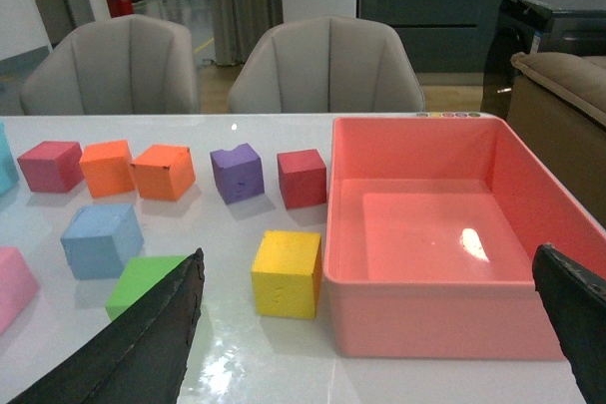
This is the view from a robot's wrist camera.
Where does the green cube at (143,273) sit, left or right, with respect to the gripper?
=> Should be left.
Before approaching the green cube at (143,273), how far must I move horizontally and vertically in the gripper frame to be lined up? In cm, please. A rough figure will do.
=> Aligning the claw with the green cube at (143,273) in the tool frame takes 17 centimeters to the left and 20 centimeters down.
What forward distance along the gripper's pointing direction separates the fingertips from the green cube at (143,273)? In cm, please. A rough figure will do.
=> 19 centimeters more.
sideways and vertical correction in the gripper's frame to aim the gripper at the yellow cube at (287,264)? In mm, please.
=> It's 41 millimeters to the left and 199 millimeters down.
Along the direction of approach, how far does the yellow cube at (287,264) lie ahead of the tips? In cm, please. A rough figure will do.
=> The yellow cube at (287,264): 21 centimeters.
